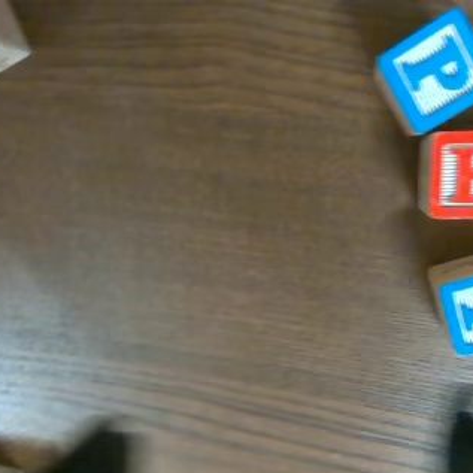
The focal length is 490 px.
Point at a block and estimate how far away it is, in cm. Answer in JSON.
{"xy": [436, 76], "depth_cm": 16.2}
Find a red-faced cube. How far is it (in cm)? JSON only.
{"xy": [472, 158], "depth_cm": 16.7}
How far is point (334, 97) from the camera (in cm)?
19.8
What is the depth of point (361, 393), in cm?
22.8
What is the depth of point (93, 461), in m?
0.070
